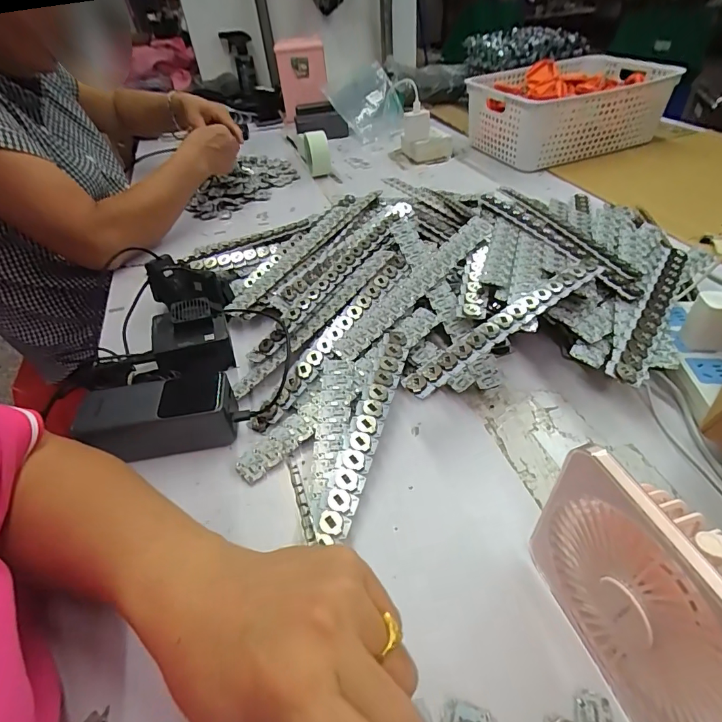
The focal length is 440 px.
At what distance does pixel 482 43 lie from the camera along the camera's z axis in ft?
3.399

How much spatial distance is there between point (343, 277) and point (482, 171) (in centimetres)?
52.2

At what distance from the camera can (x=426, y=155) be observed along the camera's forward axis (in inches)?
35.32

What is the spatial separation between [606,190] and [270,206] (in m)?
0.669

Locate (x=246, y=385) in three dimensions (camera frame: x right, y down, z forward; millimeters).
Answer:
(-118, 25, 451)

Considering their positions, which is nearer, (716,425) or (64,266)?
(716,425)

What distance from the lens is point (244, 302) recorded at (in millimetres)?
537

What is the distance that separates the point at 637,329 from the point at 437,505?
0.257 meters

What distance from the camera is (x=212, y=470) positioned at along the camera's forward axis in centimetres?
39.2

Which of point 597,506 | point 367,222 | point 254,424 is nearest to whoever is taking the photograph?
point 597,506

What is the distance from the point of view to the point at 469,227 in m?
0.520

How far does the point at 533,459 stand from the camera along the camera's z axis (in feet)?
1.239

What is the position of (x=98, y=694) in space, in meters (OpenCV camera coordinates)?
(-0.165, 0.209, 0.273)

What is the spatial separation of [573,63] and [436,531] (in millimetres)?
1023

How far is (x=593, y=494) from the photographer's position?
0.763ft

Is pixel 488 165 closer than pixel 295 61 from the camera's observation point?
Yes

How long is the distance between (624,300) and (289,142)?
39.76 inches

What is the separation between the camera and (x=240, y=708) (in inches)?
5.87

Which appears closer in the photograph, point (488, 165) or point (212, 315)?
point (212, 315)

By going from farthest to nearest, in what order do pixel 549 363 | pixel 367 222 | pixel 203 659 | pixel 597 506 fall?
pixel 367 222 > pixel 549 363 > pixel 597 506 > pixel 203 659

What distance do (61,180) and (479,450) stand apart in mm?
664

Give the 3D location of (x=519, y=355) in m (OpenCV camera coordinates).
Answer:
(0.172, -0.006, 0.474)

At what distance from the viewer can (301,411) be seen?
1.376 feet
